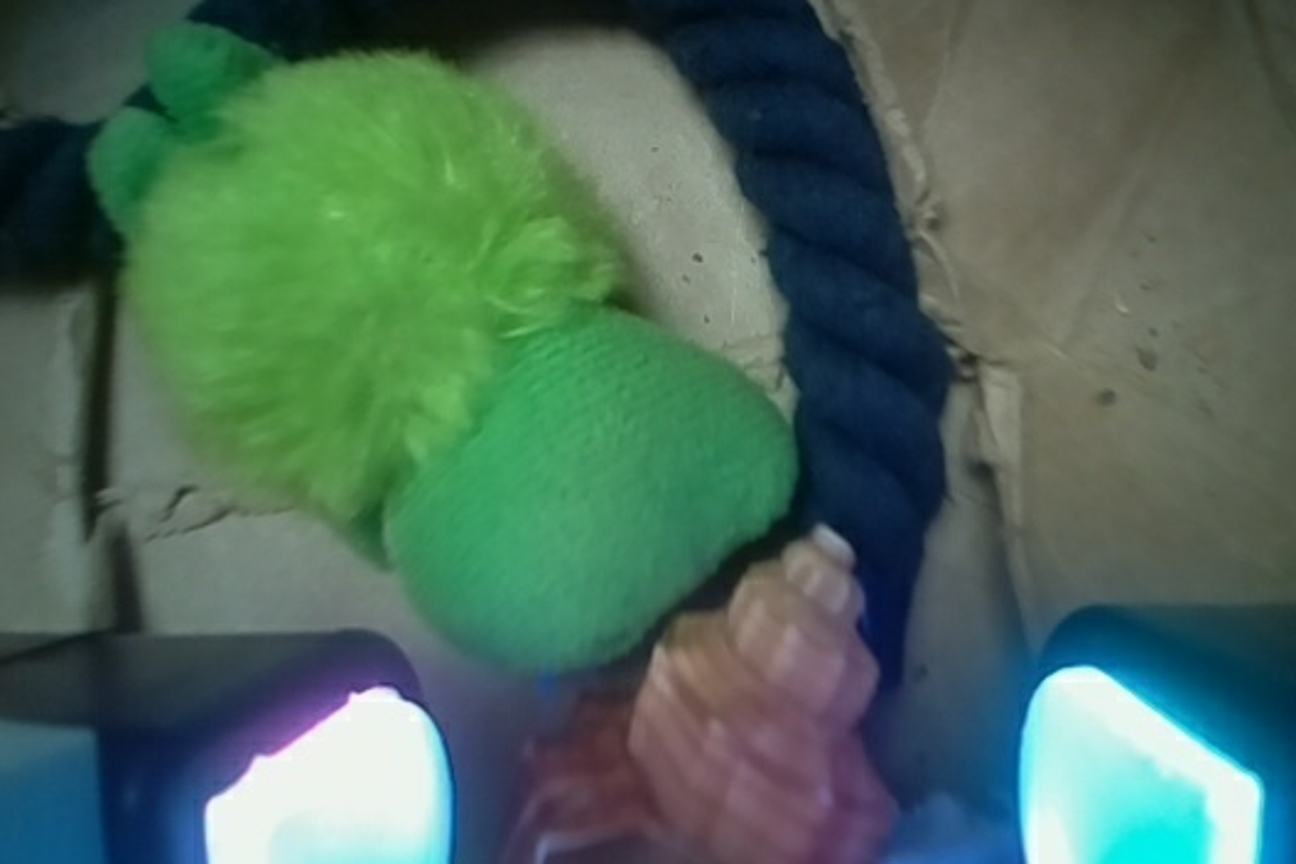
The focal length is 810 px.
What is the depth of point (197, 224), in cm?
6.6
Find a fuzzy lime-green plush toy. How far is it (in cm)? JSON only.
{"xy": [376, 266], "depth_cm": 6.6}
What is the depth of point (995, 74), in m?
0.10
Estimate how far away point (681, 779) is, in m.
0.07
